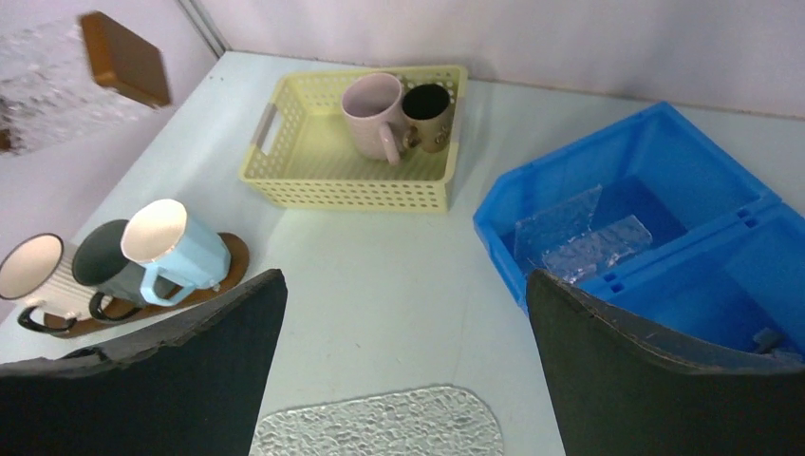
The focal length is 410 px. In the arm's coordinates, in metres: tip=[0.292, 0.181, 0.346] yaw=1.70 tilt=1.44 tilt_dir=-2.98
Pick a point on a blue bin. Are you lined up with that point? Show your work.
Blue bin: pixel (672, 180)
Spot straight below the gripper: (481, 407)
Gap right in the picture ~ 0.243 m
Gap up in the picture ~ 0.226 m
Picture right, in the arm's axes = (cos(yaw), sin(yaw)) = (cos(1.70), sin(1.70)) = (-0.129, 0.992)
Picture up, in the arm's axes = (-sin(yaw), cos(yaw)) = (-0.992, -0.129)
Move = gap right * picture right + gap up * picture up = 0.243 * (-0.129, 0.992) + 0.226 * (-0.992, -0.129) = (-0.256, 0.212) m
Goal = tip + move = (0.292, 0.181) + (-0.256, 0.212) = (0.036, 0.393) m
Length of the move = sqrt((-0.256)**2 + 0.212**2) = 0.332 m
Lined up (within 0.02 m)? 0.332 >= 0.02, so no
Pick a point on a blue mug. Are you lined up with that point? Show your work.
Blue mug: pixel (169, 242)
Spot straight below the gripper: (481, 407)
Gap right in the picture ~ -0.334 m
Gap up in the picture ~ 0.172 m
Picture right, in the arm's axes = (cos(yaw), sin(yaw)) = (cos(1.70), sin(1.70)) = (-0.129, 0.992)
Picture up, in the arm's axes = (-sin(yaw), cos(yaw)) = (-0.992, -0.129)
Move = gap right * picture right + gap up * picture up = -0.334 * (-0.129, 0.992) + 0.172 * (-0.992, -0.129) = (-0.128, -0.354) m
Goal = tip + move = (0.292, 0.181) + (-0.128, -0.354) = (0.164, -0.173) m
Length of the move = sqrt((-0.128)**2 + (-0.354)**2) = 0.376 m
Lined up (within 0.02 m)? 0.376 >= 0.02, so no
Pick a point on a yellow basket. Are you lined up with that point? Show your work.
Yellow basket: pixel (409, 187)
Spot straight below the gripper: (481, 407)
Gap right in the picture ~ -0.058 m
Gap up in the picture ~ 0.244 m
Picture right, in the arm's axes = (cos(yaw), sin(yaw)) = (cos(1.70), sin(1.70)) = (-0.129, 0.992)
Picture up, in the arm's axes = (-sin(yaw), cos(yaw)) = (-0.992, -0.129)
Move = gap right * picture right + gap up * picture up = -0.058 * (-0.129, 0.992) + 0.244 * (-0.992, -0.129) = (-0.235, -0.089) m
Goal = tip + move = (0.292, 0.181) + (-0.235, -0.089) = (0.057, 0.092) m
Length of the move = sqrt((-0.235)**2 + (-0.089)**2) = 0.251 m
Lined up (within 0.02 m)? 0.251 >= 0.02, so no
